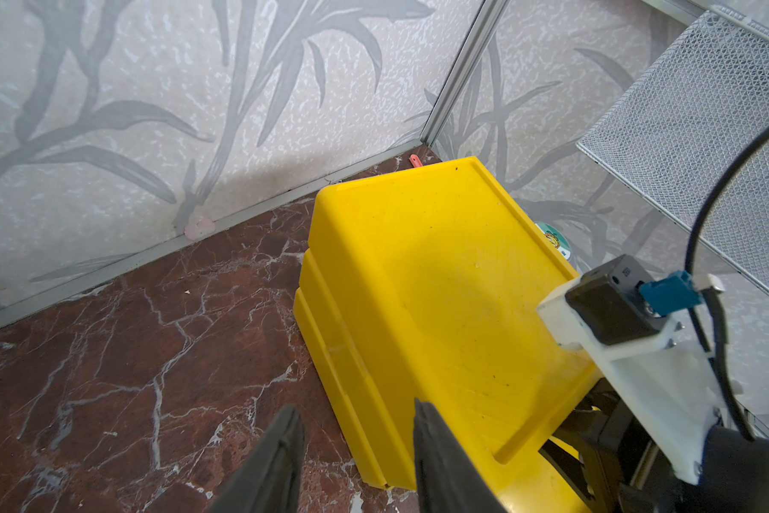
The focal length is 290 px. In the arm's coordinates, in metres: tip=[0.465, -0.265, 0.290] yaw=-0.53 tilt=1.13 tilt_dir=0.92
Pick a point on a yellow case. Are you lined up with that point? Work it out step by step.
Yellow case: at (431, 268)
Going straight down, the gripper lands at: (291, 466)
Gap right in the picture ≈ 0.069 m
Gap up in the picture ≈ 0.101 m
Picture right, in the arm's axes = (cos(yaw), sin(yaw)) = (cos(-0.53), sin(-0.53)) = (0.863, -0.506)
Picture up, in the arm's axes = (-sin(yaw), cos(yaw)) = (0.506, 0.863)
Move = gap right × picture right + gap up × picture up = 0.069 × (0.863, -0.506) + 0.101 × (0.506, 0.863) = (0.111, 0.052) m
Goal = tip + move = (0.465, -0.265) + (0.111, 0.052) = (0.576, -0.213) m
Length of the move = √(0.111² + 0.052²) = 0.123 m
Lined up (within 0.02 m)? 0.123 ≥ 0.02, so no
